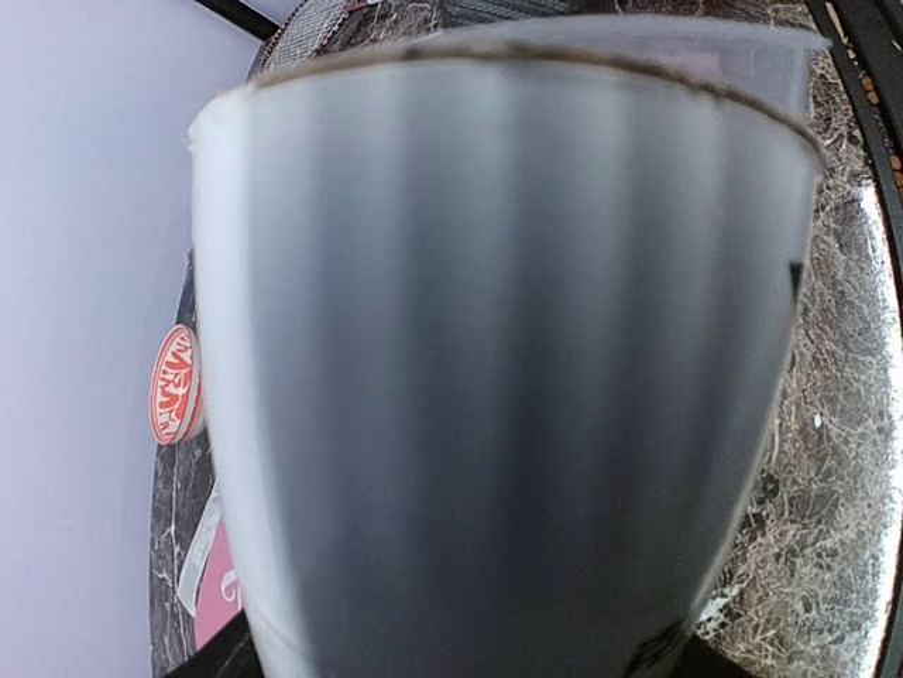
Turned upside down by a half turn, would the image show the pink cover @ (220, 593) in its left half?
No
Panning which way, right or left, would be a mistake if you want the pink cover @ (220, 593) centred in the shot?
Right
